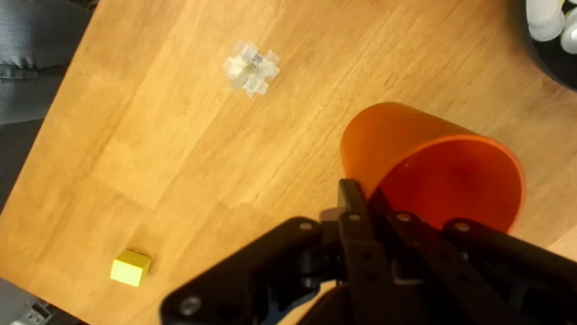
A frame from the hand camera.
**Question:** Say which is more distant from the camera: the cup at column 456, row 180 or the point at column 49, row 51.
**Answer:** The point at column 49, row 51.

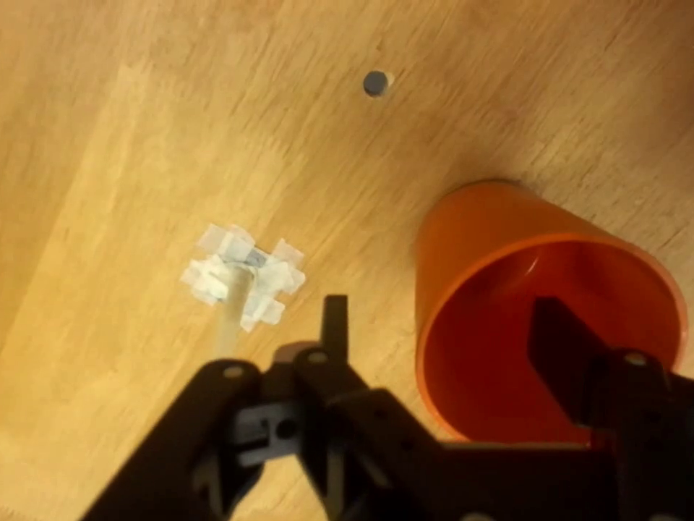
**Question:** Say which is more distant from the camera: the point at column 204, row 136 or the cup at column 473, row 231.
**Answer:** The point at column 204, row 136.

